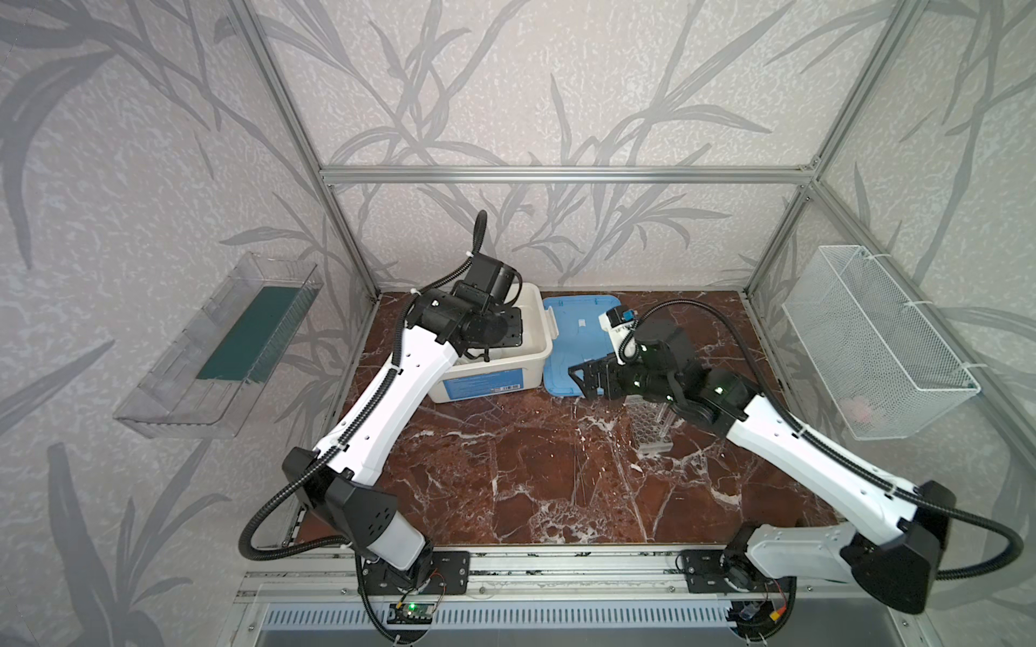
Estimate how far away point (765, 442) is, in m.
0.48
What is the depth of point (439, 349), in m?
0.47
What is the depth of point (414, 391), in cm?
46.7
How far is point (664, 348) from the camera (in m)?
0.53
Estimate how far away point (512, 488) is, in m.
0.86
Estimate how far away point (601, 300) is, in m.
1.21
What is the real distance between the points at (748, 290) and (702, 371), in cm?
84.3
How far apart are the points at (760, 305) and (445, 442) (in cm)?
102.4
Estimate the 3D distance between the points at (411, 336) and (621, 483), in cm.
60.5
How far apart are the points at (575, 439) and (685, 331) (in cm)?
48.9
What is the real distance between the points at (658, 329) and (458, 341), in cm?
26.5
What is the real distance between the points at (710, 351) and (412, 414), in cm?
87.1
